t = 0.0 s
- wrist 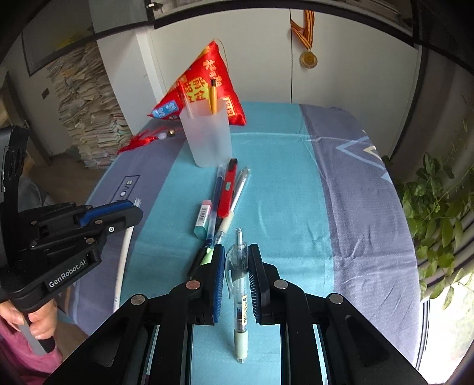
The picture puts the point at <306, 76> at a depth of 497 mm.
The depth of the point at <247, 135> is 337 mm.
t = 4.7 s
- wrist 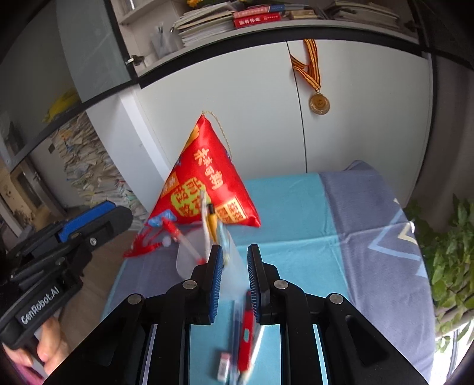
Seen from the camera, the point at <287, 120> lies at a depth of 497 mm.
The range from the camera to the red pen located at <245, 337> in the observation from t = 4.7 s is 181 mm.
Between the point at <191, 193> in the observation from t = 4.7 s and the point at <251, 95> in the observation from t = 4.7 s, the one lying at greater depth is the point at <251, 95> in the observation from t = 4.7 s.
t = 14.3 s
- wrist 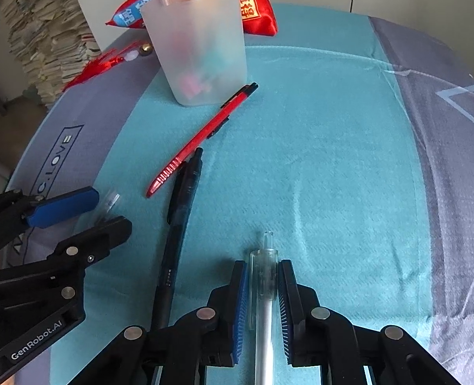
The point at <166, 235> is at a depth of 142 mm.
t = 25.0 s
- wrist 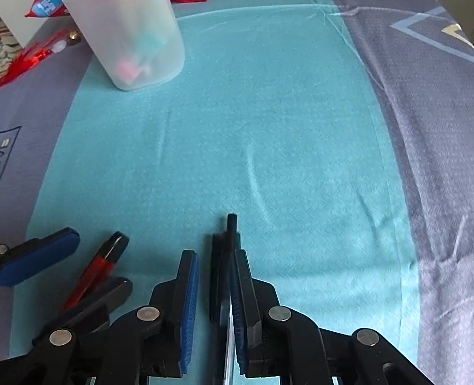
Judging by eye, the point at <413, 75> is 184 mm from the camera.
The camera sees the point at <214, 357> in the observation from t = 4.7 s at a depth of 176 mm.
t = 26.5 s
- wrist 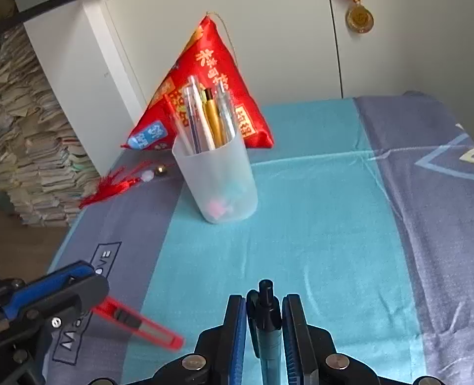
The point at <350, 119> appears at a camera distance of 426 mm.
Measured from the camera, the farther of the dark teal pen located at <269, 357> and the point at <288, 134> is the point at <288, 134>.
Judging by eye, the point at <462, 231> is 235 mm from the camera.
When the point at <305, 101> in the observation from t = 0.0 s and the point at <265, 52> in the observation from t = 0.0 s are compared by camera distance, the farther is the point at <305, 101> in the observation from t = 0.0 s.
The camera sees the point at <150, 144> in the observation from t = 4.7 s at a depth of 609 mm.
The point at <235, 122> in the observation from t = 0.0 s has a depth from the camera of 364 mm.
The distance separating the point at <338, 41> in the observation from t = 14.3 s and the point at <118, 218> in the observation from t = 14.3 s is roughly 284 mm.
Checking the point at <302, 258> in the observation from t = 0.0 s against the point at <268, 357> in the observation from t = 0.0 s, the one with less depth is the point at <268, 357> in the observation from t = 0.0 s.
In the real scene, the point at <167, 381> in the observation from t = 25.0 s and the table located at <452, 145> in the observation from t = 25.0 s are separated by 225 mm, point to point.
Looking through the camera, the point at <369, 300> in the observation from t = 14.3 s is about 105 mm away.
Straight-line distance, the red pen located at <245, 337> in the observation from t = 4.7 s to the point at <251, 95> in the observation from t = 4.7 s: 557 mm.
